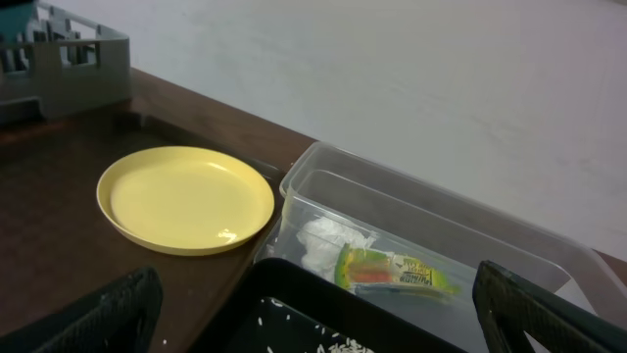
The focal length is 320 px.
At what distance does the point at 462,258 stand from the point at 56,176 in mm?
461

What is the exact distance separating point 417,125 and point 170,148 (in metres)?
0.41

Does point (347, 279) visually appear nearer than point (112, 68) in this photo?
Yes

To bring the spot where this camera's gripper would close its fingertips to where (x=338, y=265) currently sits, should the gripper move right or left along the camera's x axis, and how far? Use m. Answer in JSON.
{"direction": "right", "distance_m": 0.028}

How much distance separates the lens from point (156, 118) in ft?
1.58

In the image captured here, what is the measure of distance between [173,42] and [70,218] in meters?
0.45

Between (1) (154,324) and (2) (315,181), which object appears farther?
(2) (315,181)

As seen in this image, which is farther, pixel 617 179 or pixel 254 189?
pixel 617 179

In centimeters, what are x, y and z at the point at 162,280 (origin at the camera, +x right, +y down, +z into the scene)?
(-12.6, 9.0, 26.9)

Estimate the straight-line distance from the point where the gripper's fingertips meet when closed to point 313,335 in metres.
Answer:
0.20

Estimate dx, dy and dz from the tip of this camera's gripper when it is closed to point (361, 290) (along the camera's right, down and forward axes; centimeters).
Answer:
(4.9, 7.6, 20.8)

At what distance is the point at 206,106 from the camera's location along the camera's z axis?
61.4 cm

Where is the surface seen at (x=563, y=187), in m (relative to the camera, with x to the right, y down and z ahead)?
(0.435, 0.022, 0.540)

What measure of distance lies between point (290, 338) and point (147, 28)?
0.65 meters

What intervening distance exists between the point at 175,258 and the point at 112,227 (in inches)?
2.78

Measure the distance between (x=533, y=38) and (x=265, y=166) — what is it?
0.44 m

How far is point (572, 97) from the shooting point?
48.5 cm

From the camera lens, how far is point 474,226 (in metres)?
0.35

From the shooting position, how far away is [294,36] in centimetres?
56.3

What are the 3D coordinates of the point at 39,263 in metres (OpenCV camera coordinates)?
(-0.216, 0.070, 0.251)

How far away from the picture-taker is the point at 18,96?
1.253ft

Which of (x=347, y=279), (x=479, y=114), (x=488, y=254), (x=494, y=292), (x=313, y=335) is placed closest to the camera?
(x=494, y=292)

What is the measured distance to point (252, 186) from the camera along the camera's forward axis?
0.40 metres

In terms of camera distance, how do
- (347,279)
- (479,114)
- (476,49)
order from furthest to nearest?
1. (479,114)
2. (476,49)
3. (347,279)

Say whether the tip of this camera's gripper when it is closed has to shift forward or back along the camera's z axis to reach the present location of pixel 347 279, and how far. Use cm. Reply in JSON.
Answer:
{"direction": "forward", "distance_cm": 21.2}

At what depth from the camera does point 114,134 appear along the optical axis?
0.43 m

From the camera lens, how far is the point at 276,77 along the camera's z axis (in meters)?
0.60
